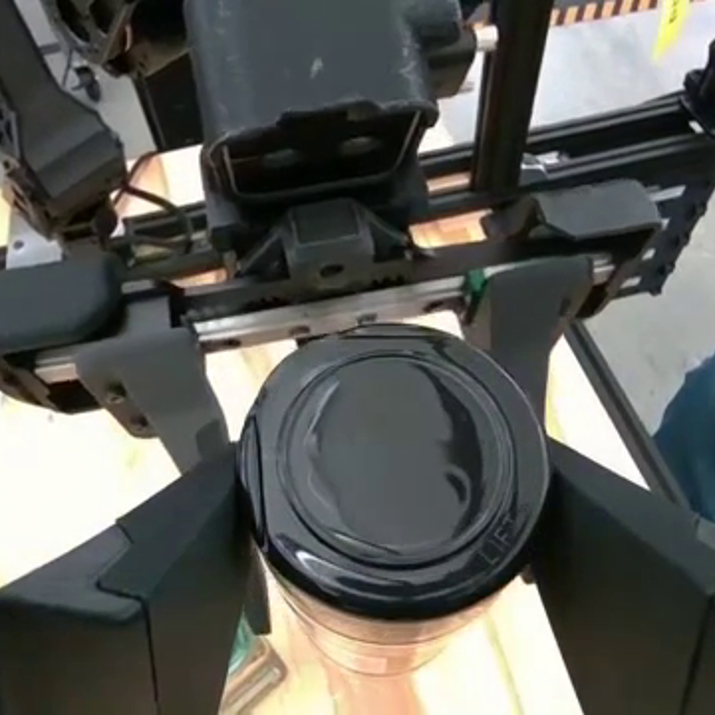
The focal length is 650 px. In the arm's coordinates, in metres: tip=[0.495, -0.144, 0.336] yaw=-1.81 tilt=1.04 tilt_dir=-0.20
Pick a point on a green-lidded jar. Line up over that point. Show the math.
Green-lidded jar: pixel (253, 672)
Where the gripper would land: (388, 475)
Offset right in the image: about -0.083 m
Offset up in the image: about 0.050 m (measured parallel to the ground, though from here the point appears below the landing spot)
Image right, in the arm's axes = (cos(yaw), sin(yaw)) = (cos(-1.81), sin(-1.81)) = (-0.237, -0.972)
Image up, in the arm's axes = (-sin(yaw), cos(yaw)) = (0.972, -0.237)
Move = offset right * image right + offset up * image up = -0.083 * (-0.237, -0.972) + 0.050 * (0.972, -0.237) = (0.068, 0.069) m
Target = tip + move = (0.495, -0.144) + (0.068, 0.069) = (0.563, -0.075) m
Length of the move = sqrt(0.068^2 + 0.069^2) = 0.097 m
Lined up before the move (within 0.02 m)? 0.097 >= 0.02, so no
